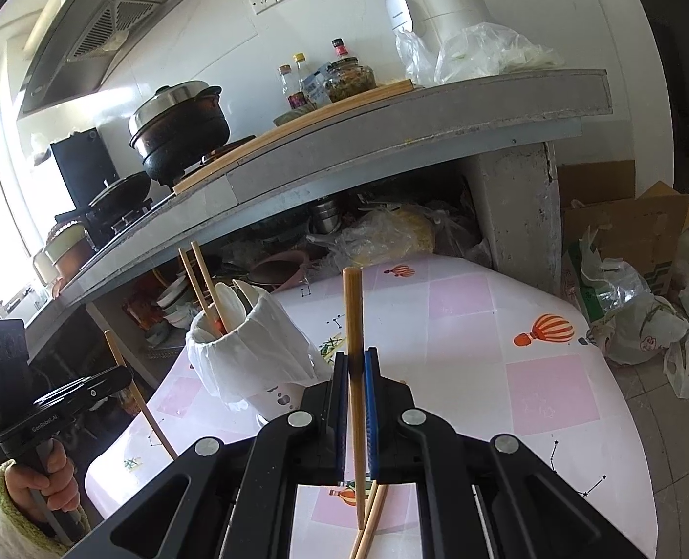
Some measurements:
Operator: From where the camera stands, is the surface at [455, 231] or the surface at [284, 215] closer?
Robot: the surface at [455, 231]
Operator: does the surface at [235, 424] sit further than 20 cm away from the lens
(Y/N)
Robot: Y
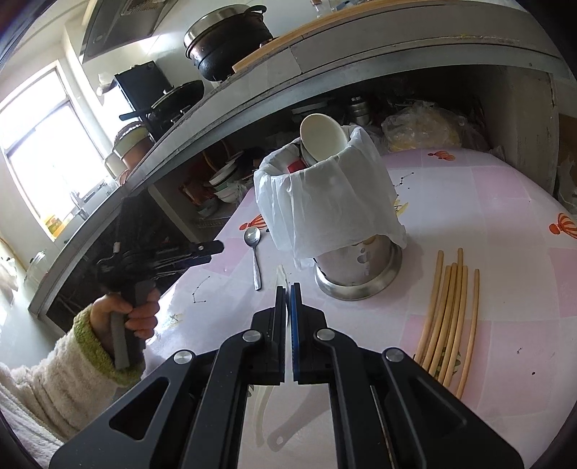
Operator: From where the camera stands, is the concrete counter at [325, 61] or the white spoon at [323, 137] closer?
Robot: the white spoon
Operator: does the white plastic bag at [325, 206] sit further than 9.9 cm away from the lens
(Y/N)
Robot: Y
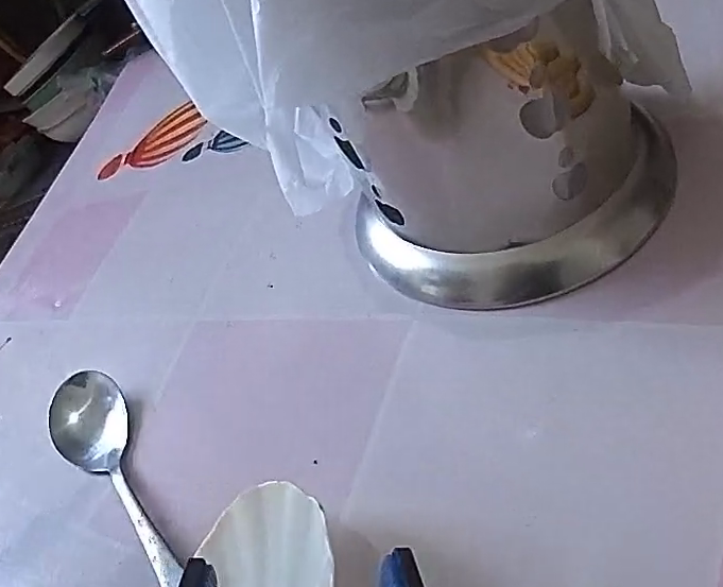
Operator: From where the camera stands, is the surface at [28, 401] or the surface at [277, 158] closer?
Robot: the surface at [277, 158]
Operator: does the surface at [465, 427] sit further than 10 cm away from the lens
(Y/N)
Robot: Y
